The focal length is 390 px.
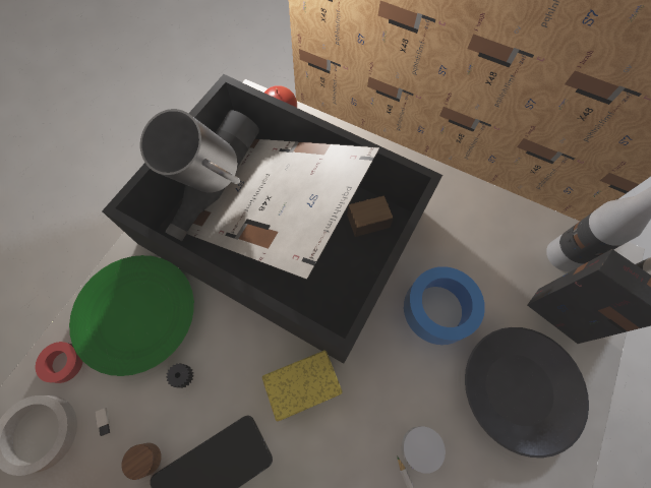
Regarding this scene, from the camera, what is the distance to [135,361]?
0.584m

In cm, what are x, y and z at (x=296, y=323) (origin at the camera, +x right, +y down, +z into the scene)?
(-3.7, 10.3, 50.5)

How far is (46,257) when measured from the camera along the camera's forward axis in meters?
1.303

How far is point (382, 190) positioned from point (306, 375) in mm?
334

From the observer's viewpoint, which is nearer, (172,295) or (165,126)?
(165,126)

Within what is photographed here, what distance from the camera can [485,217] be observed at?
2.296 ft

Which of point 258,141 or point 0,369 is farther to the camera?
point 0,369

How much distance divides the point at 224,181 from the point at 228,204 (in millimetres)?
59

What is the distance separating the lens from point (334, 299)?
63.5 centimetres

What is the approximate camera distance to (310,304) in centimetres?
63.1

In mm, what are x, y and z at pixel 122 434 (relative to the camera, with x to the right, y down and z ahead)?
(-288, 271, 558)

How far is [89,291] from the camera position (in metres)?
0.618

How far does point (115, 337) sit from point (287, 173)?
1.203 feet

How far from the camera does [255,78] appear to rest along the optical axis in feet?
5.302

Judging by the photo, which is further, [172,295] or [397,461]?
[172,295]

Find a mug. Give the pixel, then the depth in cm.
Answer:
(180, 144), 60.0 cm

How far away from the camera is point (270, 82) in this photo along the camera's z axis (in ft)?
5.278

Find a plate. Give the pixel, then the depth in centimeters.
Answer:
(526,392), 58.3 centimeters

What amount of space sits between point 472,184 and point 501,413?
38.8 cm

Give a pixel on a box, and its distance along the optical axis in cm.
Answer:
(597, 299), 51.2 cm
